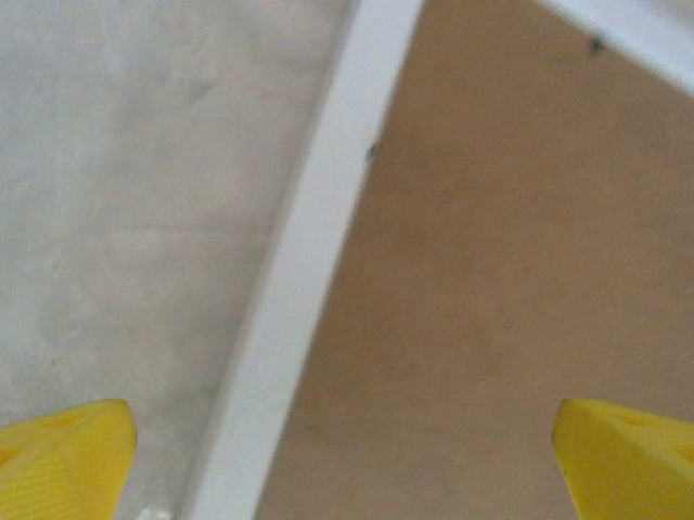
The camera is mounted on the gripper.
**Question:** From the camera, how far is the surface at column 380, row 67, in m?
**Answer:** 0.160 metres.

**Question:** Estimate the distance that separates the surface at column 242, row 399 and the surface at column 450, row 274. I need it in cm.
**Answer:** 9.3 centimetres.

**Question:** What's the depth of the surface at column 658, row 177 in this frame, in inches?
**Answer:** 7.9 inches.

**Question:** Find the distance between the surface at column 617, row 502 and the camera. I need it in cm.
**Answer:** 7.4 centimetres.

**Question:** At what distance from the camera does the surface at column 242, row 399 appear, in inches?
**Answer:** 5.9 inches.

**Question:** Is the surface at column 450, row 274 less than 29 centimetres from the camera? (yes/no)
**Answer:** Yes.

